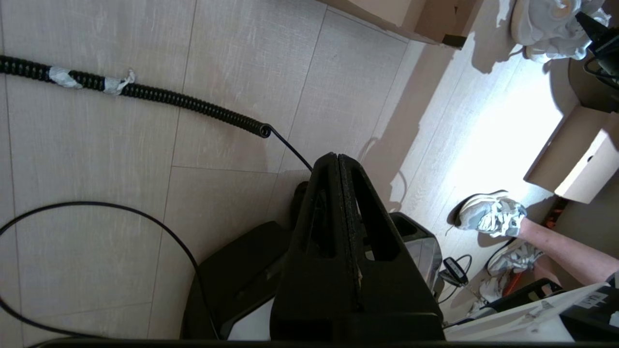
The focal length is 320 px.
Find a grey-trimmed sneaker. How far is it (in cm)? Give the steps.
Location: (491, 214)
Opposite edges: (463, 205), (521, 219)
Apparent size = √((521 − 463)² + (219 − 205)²) = 60 px
Physical size ≈ 19.4 cm
Depth = focal length × physical size / apparent size = 320 × 19.4 / 60 = 103.5 cm
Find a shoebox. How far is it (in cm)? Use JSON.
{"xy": [428, 21], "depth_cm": 59.2}
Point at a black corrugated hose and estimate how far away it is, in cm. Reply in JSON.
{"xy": [18, 66], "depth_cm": 38.1}
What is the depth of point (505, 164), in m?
1.019
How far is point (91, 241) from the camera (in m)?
0.546
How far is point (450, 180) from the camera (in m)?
0.928
